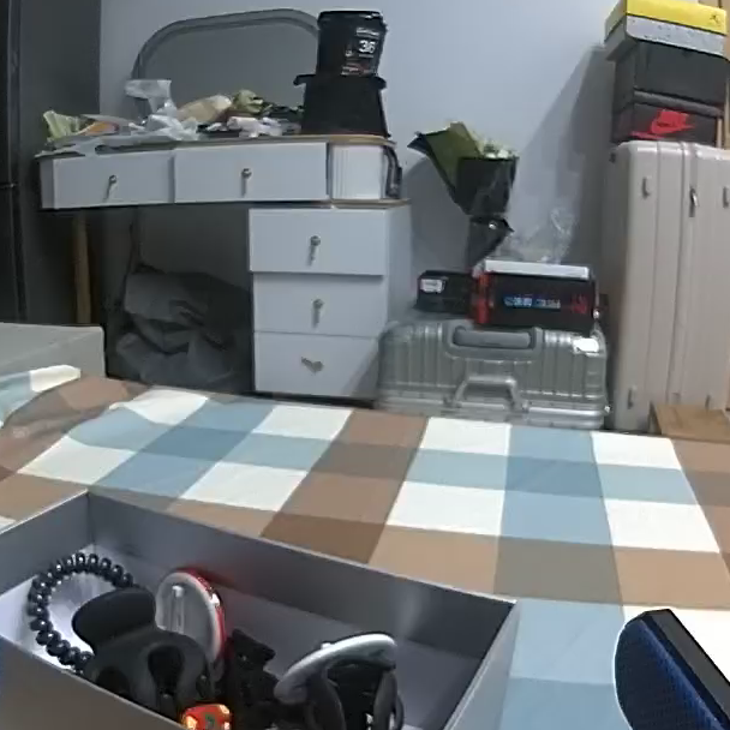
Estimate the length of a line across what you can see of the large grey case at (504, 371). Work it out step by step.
Actual span ≈ 46.4 cm
Edge pixels: (379, 360), (605, 381)
Span in pixels = √((605 − 379)² + (381 − 360)²) = 227 px
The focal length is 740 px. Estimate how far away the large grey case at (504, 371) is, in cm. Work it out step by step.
Distance = focal length × actual span ÷ span in pixels = 740 × 46.4 ÷ 227 = 151.3 cm
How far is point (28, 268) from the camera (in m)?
1.98
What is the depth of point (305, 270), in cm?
176.6
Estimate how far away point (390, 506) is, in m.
0.44
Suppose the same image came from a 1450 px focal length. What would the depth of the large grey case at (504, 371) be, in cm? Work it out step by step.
Distance = focal length × actual span ÷ span in pixels = 1450 × 46.4 ÷ 227 = 296.4 cm
